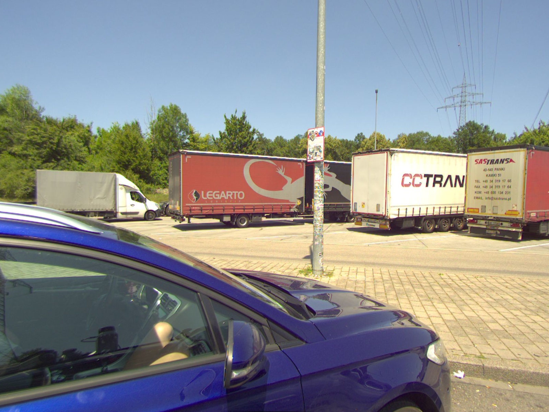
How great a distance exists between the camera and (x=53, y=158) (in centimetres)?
3598

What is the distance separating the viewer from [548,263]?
352 inches

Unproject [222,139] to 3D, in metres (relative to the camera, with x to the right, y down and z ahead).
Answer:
(-7.05, -8.56, 45.51)

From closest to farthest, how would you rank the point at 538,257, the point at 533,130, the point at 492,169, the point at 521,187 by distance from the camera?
the point at 538,257 → the point at 521,187 → the point at 492,169 → the point at 533,130

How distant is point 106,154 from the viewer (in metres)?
38.3

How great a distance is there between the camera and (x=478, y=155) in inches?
621

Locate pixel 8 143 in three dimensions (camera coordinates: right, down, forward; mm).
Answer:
(-33774, -7572, 42831)

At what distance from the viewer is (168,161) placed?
19039 mm

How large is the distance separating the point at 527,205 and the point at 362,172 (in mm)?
7147

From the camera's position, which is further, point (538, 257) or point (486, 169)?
point (486, 169)

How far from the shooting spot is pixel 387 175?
52.2 ft

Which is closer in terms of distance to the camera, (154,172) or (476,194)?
(476,194)

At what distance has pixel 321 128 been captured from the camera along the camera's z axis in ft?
20.9

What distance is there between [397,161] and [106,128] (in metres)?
41.2

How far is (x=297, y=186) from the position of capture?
20902 millimetres

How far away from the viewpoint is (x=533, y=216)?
1491cm

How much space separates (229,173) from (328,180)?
22.9 ft

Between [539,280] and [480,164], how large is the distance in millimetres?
11100

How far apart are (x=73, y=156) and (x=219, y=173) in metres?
28.2

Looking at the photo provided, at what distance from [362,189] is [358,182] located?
45 cm

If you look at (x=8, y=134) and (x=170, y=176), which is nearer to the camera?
(x=170, y=176)

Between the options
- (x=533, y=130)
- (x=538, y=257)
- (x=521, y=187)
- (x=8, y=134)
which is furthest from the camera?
(x=8, y=134)

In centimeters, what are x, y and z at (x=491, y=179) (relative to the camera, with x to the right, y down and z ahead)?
(978, -115, 1524)
